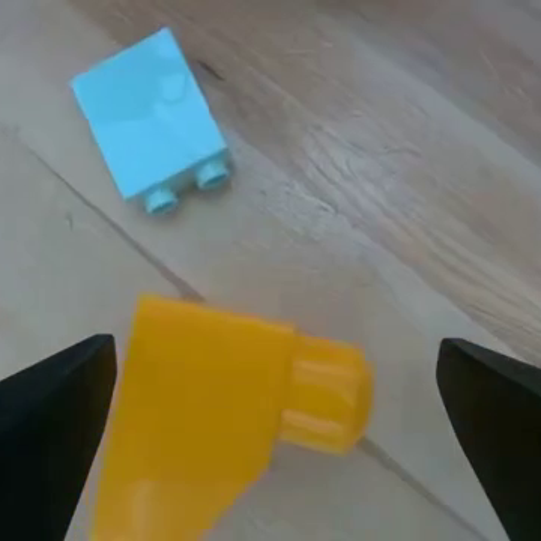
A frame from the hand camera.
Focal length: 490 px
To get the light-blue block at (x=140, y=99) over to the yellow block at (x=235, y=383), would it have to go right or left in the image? right
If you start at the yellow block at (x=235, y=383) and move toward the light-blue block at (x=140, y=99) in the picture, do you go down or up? up
